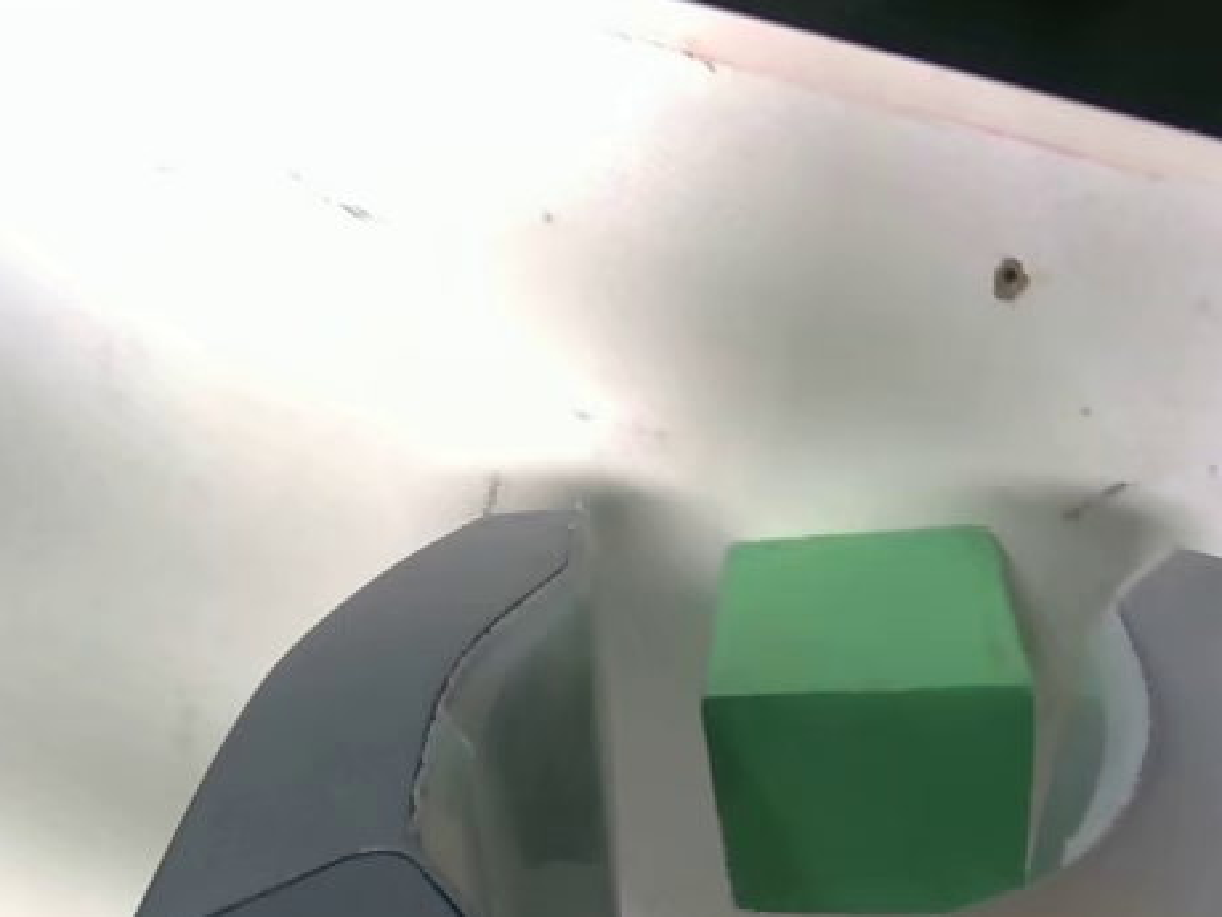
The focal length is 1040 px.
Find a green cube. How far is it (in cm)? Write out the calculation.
Pixel: (870, 708)
Edge pixels: (705, 720), (1034, 720)
Size in the image = 1034 - 705 = 329 px
Real size: about 4.0 cm
Distance = focal length * real size / size in the image = 1040 * 4.0 / 329 = 12.6 cm
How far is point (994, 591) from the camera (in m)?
0.14
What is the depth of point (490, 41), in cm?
13.0
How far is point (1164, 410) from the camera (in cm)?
14.0
